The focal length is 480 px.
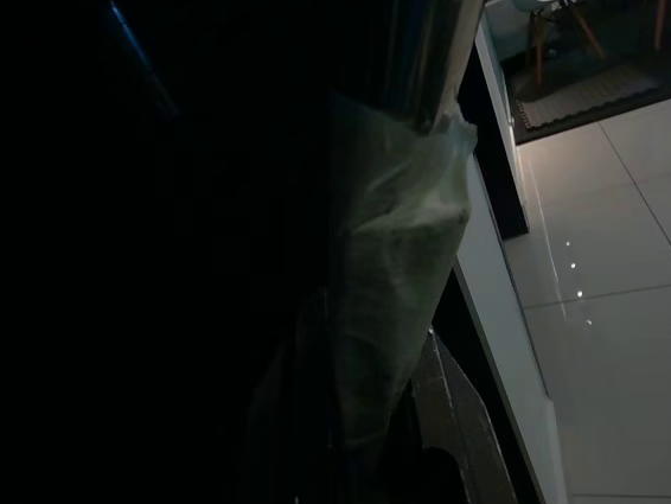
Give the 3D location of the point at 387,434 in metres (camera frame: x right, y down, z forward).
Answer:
(0.008, 0.027, 0.070)

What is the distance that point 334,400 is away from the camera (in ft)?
0.224

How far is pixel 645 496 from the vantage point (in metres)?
0.800

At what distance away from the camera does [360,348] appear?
0.064 meters

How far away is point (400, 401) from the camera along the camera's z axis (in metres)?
0.068

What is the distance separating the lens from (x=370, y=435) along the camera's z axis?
6.9 centimetres

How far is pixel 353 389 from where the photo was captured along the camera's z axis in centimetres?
6.6

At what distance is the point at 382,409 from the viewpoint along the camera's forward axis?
68 mm

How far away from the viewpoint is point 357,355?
6.4 centimetres

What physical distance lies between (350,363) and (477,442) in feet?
0.072

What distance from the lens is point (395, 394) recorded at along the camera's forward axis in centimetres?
6.7

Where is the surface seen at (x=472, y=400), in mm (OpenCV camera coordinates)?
(21, 23, 73)

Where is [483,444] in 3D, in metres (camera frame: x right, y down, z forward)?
(0.021, 0.028, 0.067)

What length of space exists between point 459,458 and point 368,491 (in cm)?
1.6
